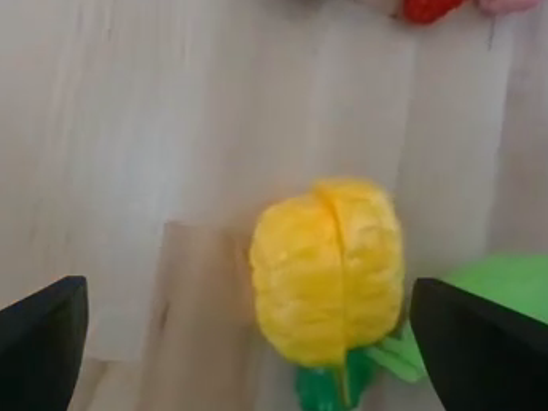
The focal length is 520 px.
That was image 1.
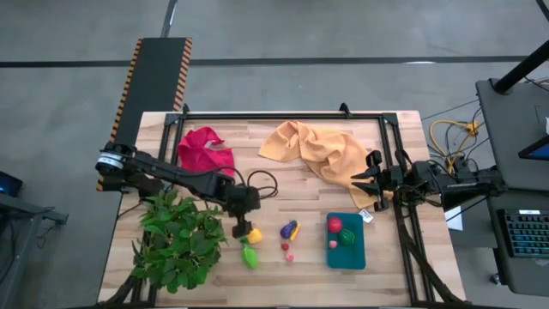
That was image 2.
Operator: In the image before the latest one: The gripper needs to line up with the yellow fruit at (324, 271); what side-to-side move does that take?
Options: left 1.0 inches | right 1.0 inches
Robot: right 1.0 inches
